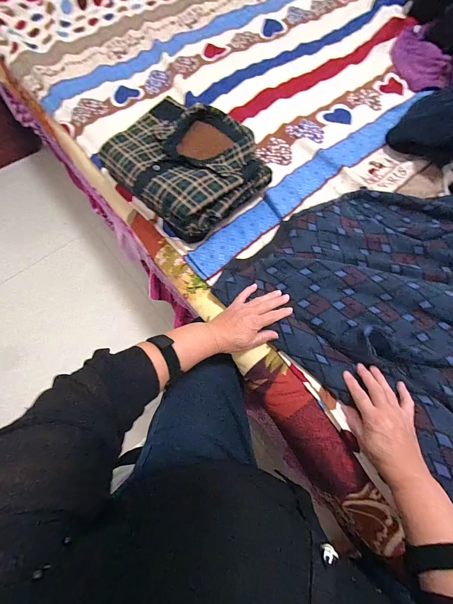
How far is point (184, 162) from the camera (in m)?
0.530
